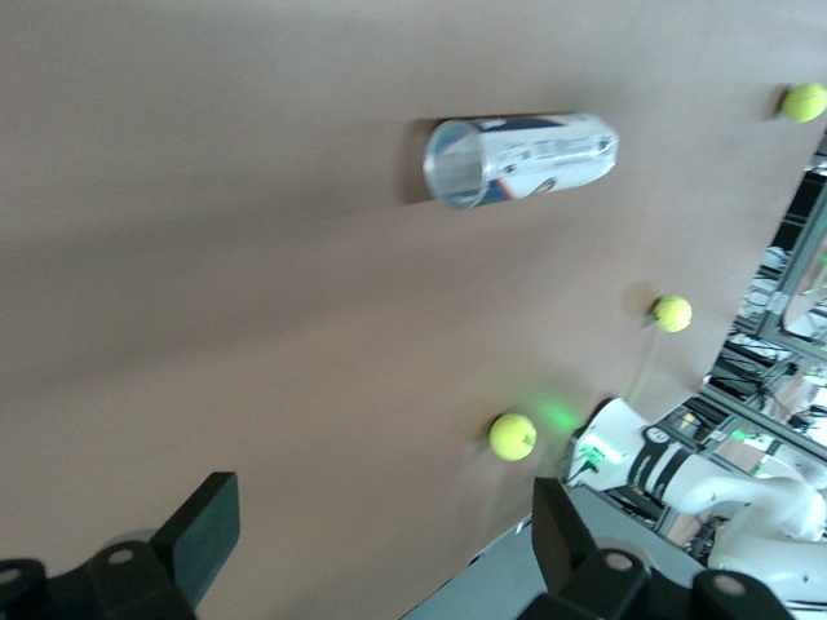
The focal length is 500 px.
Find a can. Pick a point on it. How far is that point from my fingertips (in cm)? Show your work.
Where the fingertips would meet: pixel (386, 504), depth ≈ 16.4 cm
Can: pixel (520, 159), depth ≈ 42.5 cm
Ahead = object depth - fingertip depth = 42.5 - 16.4 = 26.1 cm
Right of the fingertips ≈ 9.8 cm
Down from the fingertips ≈ -19.5 cm
Total distance = √(ahead² + right² + down²) = √(26.1² + 9.8² + (-19.5)²) = 34.0 cm
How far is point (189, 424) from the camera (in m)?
0.41
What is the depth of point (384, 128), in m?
0.41
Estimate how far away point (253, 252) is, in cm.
38.1
